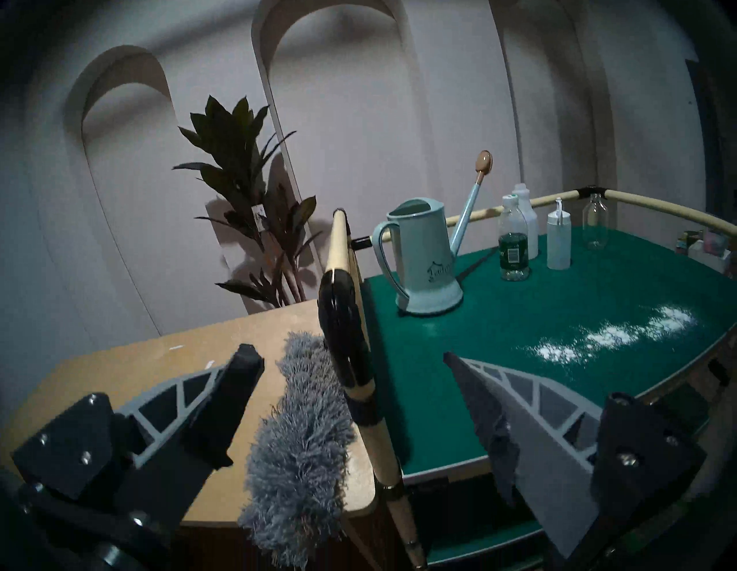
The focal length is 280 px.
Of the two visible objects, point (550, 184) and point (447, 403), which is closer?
point (447, 403)

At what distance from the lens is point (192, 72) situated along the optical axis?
1.20 meters

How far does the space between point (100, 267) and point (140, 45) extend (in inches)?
51.75

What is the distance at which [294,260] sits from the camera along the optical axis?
1.58 metres

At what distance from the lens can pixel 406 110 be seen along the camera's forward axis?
154.7cm

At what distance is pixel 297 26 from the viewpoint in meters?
1.33

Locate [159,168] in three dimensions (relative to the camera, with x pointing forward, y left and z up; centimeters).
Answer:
(150.7, 121.8, 68.9)

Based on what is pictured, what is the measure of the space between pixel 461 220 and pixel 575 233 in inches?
16.92

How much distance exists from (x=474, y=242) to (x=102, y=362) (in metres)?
1.85

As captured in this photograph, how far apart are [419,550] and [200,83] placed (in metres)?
1.91

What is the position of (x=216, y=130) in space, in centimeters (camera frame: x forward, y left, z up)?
(105.5, 59.9, 62.5)

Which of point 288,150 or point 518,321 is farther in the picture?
point 288,150

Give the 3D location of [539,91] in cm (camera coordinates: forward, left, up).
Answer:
(155.4, -113.7, 123.7)

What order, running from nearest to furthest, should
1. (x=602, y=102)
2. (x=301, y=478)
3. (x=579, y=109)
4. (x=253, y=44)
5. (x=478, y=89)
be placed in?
(x=301, y=478)
(x=253, y=44)
(x=478, y=89)
(x=602, y=102)
(x=579, y=109)

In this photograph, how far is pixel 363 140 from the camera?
1.59 meters

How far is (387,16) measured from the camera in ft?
4.43

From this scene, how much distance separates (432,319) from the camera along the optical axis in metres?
0.55

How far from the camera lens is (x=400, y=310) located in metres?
0.61

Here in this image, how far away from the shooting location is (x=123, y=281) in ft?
5.42

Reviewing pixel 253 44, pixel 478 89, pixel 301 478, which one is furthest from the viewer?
pixel 478 89

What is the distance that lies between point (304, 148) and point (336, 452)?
5.357ft

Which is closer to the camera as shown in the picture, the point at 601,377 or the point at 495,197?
the point at 601,377

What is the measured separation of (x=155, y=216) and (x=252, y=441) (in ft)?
5.83
